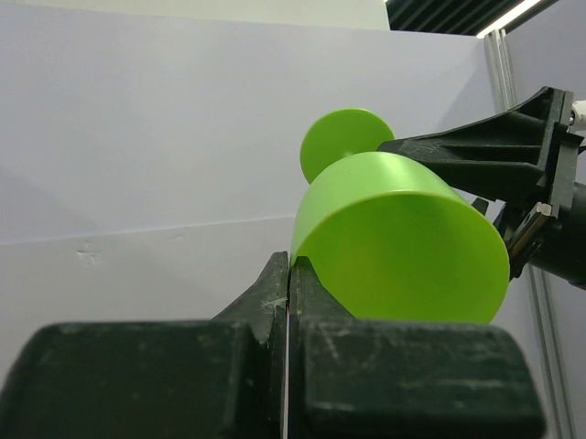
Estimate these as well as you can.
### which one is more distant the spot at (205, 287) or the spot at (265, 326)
the spot at (205, 287)

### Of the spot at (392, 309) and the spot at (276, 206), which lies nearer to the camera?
the spot at (392, 309)

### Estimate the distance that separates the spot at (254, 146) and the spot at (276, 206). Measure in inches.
4.2 in

